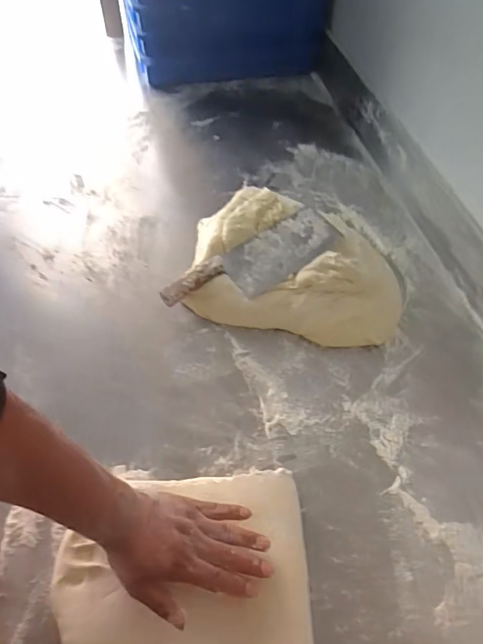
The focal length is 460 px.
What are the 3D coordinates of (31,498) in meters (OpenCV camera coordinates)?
(-0.194, 0.165, 0.420)

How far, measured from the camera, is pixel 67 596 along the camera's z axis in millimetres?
476

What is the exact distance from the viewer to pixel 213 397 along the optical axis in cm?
66.3

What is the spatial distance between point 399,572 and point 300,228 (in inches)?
21.77

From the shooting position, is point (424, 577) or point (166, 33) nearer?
point (424, 577)

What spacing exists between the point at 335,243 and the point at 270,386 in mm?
288

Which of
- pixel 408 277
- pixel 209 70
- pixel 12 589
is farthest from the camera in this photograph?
pixel 209 70

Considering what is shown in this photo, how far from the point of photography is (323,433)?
63.7 cm

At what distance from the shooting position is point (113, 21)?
1.14m

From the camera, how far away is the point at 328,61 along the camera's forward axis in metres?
1.21

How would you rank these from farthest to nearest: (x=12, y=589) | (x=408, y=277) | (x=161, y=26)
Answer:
(x=161, y=26) → (x=408, y=277) → (x=12, y=589)

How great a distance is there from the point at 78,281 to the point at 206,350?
10.46 inches

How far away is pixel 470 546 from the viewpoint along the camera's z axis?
545 millimetres

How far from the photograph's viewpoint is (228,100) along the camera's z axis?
1.16 meters

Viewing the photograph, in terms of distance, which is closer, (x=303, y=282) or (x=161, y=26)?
(x=303, y=282)

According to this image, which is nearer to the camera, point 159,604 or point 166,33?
point 159,604

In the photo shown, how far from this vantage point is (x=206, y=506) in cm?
50.1

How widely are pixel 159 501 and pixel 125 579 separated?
82mm

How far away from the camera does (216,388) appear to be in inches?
26.47

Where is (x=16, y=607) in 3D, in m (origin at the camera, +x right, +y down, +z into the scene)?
(-0.252, 0.322, 0.499)

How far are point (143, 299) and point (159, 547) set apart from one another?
421 mm

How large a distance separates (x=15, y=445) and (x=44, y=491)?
0.06m

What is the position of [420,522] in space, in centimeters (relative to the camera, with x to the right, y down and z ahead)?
(23.4, 26.2, 56.4)
